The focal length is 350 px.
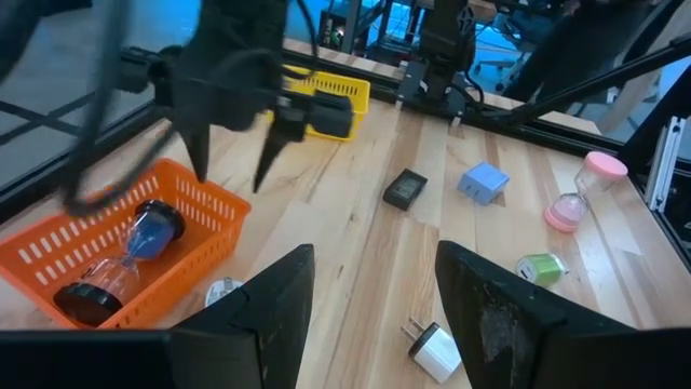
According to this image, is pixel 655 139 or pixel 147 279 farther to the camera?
pixel 655 139

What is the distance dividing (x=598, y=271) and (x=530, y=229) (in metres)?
0.085

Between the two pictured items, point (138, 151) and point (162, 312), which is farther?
point (138, 151)

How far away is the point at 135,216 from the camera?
12.17 inches

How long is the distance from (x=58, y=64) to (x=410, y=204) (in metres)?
2.696

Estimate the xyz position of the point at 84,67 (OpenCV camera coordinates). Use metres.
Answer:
(-1.671, -0.829, 2.197)

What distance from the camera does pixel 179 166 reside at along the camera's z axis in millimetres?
329

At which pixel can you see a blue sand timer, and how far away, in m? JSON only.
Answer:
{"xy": [154, 228], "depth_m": 0.299}

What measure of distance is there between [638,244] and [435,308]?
330mm

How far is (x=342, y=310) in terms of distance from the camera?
0.313 metres

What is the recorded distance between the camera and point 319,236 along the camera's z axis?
14.74 inches

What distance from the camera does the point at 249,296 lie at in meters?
0.069

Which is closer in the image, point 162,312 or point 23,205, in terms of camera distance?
point 162,312

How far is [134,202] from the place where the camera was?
0.321 m

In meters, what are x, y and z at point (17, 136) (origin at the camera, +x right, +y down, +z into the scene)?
(-1.546, -0.287, 1.622)

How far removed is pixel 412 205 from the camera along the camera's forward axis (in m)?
0.438

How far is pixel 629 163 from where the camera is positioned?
1.975 ft

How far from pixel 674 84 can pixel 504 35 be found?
294.7cm
